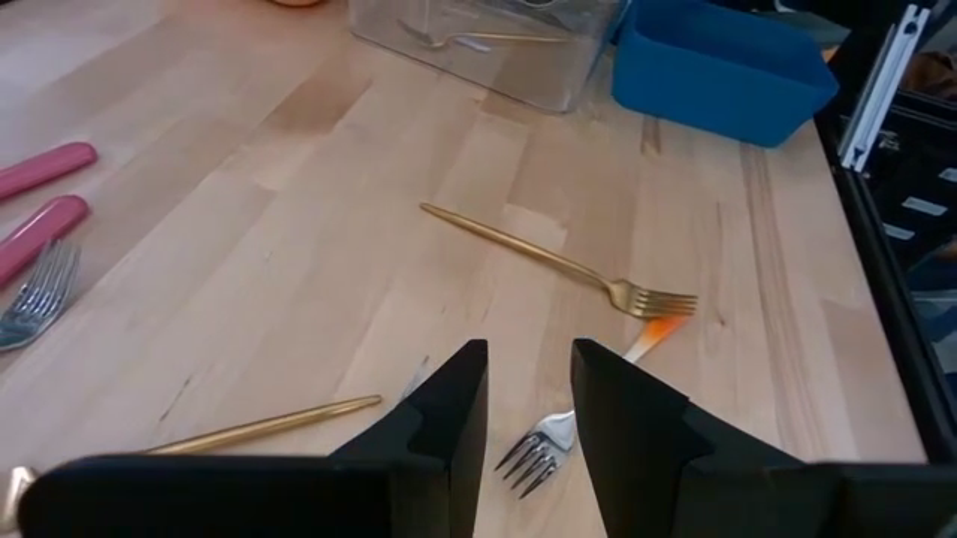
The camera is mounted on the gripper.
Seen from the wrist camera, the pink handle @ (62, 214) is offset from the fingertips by 9.6in to the left.
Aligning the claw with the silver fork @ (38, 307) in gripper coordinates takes 9.1in to the left and 1.6in down.
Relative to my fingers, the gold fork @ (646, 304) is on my right.
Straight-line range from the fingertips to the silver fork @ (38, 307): 10.3in.
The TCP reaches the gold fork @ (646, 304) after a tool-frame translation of 3.7in to the right, 2.6in down and 7.2in forward.
